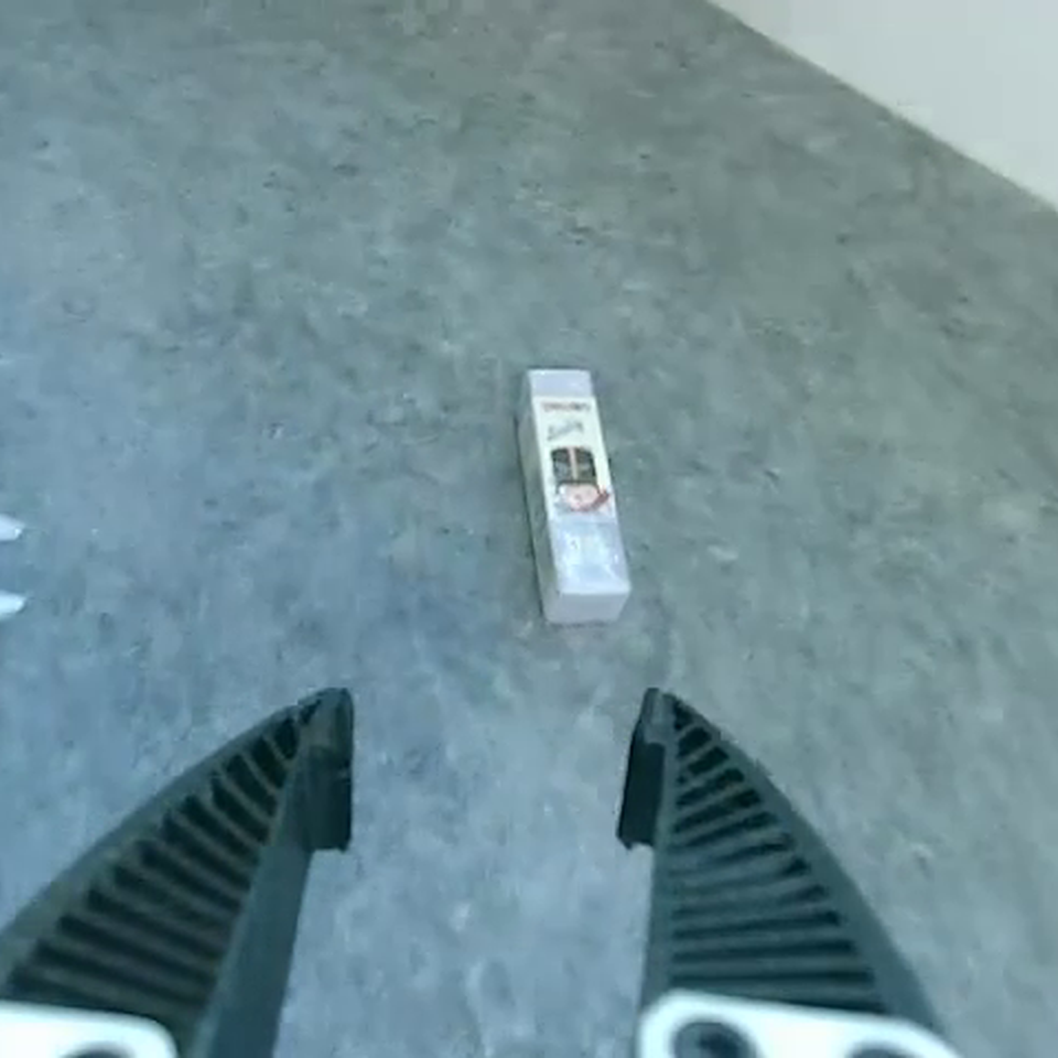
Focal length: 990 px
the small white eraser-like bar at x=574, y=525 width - 0.020 m
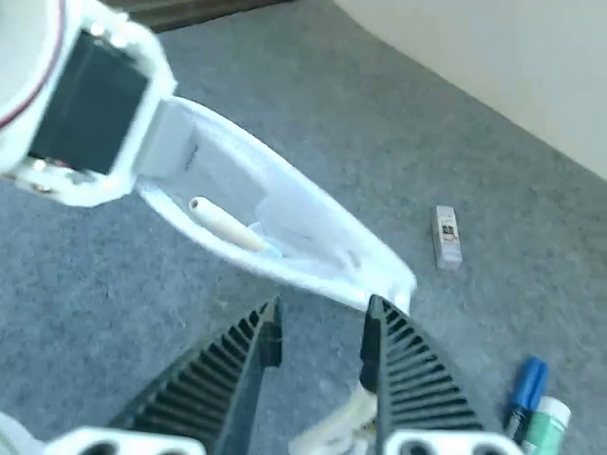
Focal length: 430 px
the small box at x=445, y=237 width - 0.020 m
